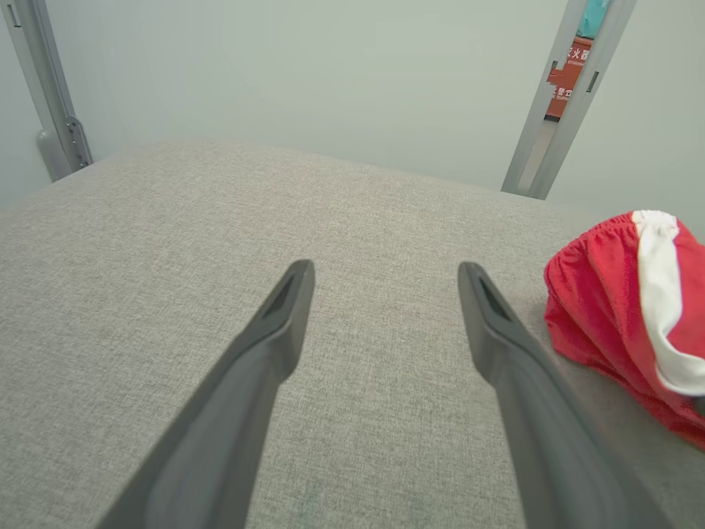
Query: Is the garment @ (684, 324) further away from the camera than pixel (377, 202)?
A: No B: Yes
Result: A
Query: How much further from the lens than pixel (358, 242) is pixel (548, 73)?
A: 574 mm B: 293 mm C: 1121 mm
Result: B
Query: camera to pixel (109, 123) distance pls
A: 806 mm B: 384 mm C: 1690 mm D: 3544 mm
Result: A
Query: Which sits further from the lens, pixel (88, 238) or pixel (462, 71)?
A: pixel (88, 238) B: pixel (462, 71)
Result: B
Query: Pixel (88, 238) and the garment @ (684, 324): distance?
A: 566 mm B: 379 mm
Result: B
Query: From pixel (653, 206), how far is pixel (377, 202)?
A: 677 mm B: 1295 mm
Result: A
